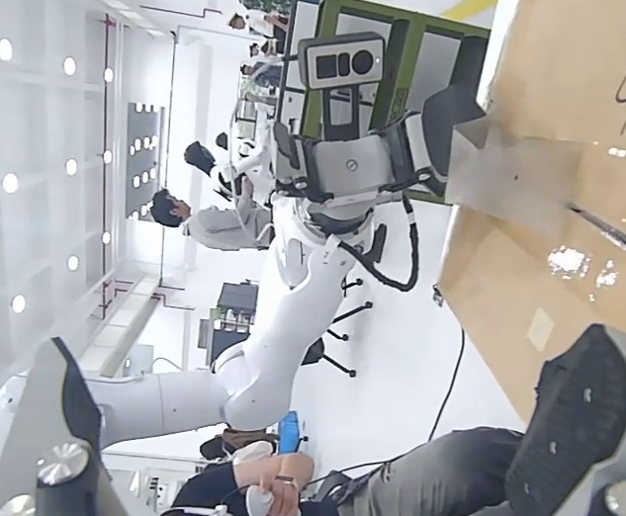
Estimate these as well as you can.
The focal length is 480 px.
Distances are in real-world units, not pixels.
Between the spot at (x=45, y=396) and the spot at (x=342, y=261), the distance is 15in.
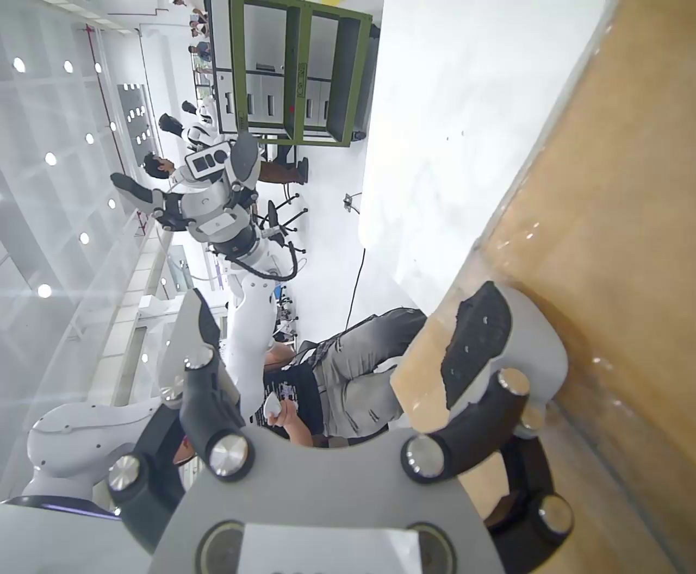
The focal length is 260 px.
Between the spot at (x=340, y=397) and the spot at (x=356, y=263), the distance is 53in.
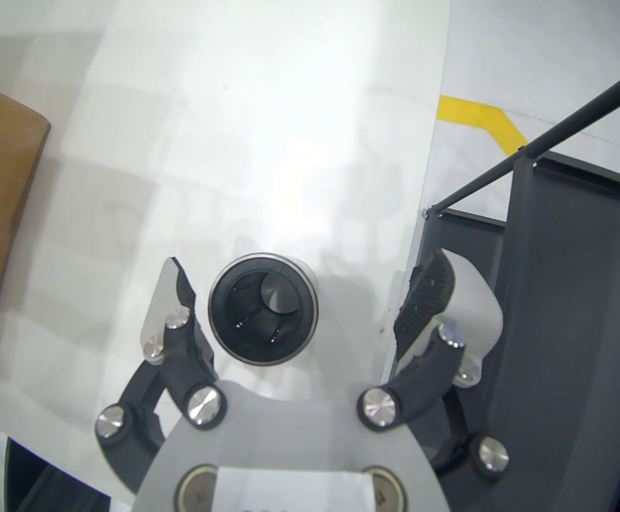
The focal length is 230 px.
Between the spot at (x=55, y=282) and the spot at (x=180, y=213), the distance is 5in.
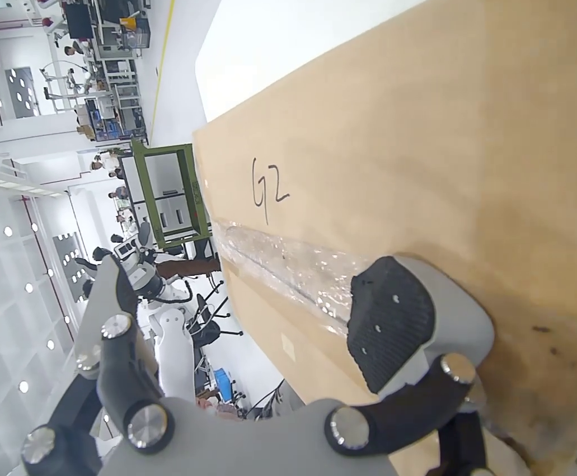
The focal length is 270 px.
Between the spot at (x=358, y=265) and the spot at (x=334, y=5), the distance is 12in.
